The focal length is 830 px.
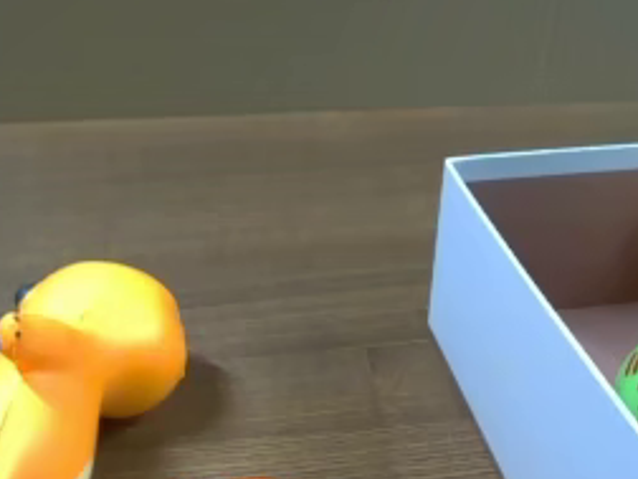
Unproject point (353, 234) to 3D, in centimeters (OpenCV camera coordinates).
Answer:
(2.0, -0.3, 48.1)

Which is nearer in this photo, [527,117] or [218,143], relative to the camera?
[218,143]

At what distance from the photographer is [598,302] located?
1.381ft

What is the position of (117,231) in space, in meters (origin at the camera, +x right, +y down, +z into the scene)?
(-0.117, -0.005, 0.480)

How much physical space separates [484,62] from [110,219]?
12.50 inches

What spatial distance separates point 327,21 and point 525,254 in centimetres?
28.2

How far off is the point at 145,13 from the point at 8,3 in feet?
0.31

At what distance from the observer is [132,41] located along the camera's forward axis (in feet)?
1.94

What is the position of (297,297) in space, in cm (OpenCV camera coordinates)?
(-1.1, 2.9, 42.7)

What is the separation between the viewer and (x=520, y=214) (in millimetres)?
380

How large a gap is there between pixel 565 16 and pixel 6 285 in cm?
44.6

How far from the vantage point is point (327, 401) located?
36.3 cm

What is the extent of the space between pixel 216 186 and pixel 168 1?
150 mm

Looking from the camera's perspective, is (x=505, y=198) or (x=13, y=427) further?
(x=505, y=198)

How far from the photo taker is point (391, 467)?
33.1cm

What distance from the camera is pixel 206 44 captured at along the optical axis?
599 millimetres

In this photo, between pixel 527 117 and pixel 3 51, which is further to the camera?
pixel 527 117

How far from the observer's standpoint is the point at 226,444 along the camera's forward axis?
13.39 inches

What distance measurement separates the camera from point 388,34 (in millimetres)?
612

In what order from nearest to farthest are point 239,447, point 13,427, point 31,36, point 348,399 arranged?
1. point 13,427
2. point 239,447
3. point 348,399
4. point 31,36

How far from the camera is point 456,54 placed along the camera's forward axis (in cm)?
62.8

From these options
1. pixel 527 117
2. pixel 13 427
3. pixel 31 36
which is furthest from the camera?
pixel 527 117

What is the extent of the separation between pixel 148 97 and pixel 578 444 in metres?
0.45
